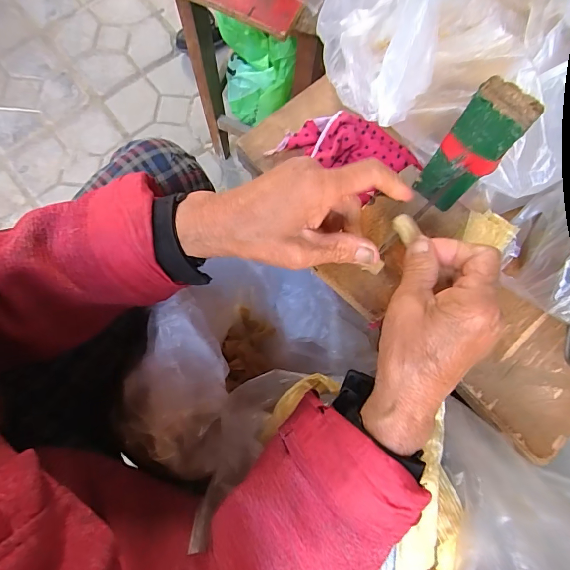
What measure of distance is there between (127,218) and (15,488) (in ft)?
0.573

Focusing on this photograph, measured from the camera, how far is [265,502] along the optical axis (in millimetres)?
251

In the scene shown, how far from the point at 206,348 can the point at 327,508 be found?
192 mm

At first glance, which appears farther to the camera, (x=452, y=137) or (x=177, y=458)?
(x=177, y=458)

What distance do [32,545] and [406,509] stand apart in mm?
211

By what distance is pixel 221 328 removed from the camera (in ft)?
1.756

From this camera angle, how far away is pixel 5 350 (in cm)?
30.6

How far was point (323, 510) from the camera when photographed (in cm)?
23.3

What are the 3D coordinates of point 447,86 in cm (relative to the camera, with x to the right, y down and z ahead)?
(13.2, -16.1, 30.8)

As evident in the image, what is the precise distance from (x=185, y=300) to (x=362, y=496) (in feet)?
0.747

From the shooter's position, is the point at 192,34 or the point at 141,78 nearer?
the point at 192,34

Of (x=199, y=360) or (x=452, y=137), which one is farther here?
(x=199, y=360)

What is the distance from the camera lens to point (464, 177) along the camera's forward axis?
0.292 meters

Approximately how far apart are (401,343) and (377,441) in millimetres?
62

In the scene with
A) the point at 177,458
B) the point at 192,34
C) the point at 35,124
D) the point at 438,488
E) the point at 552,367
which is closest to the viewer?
the point at 438,488

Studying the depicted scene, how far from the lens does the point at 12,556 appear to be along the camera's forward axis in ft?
0.623

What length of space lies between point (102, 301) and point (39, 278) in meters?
0.044

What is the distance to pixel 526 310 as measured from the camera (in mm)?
343

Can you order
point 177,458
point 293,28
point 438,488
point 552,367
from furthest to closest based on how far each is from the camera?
1. point 293,28
2. point 177,458
3. point 552,367
4. point 438,488

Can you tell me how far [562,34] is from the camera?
0.328 meters

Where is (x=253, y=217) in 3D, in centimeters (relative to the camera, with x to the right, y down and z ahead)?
(-2.1, -4.5, 25.3)

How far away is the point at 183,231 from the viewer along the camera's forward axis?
26.1 centimetres

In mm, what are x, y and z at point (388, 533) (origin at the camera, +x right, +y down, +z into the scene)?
(64, 154, 235)
